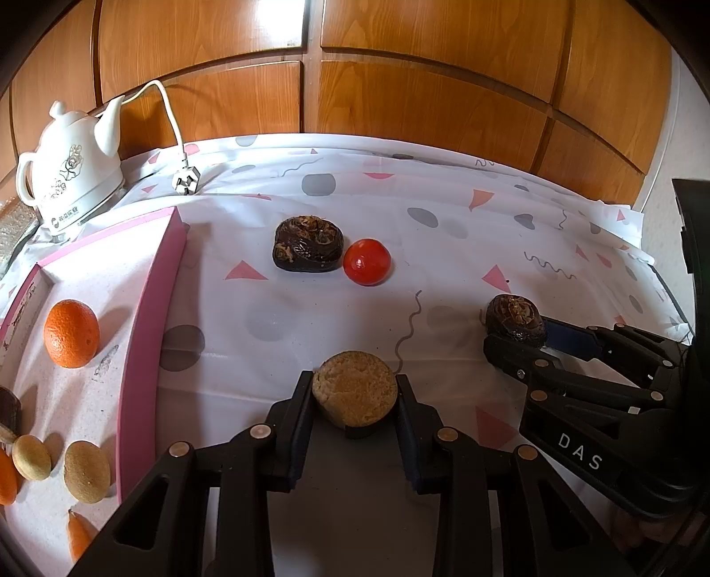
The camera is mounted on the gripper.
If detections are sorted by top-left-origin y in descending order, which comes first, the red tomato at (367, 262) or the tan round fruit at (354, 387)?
the tan round fruit

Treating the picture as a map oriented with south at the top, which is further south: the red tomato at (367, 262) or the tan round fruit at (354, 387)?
the red tomato

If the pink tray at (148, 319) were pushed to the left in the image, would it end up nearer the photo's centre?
no

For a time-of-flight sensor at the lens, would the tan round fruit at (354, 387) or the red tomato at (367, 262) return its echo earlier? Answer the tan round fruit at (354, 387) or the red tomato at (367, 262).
the tan round fruit

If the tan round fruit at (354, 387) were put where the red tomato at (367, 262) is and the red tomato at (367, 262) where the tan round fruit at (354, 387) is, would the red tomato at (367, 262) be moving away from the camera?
no

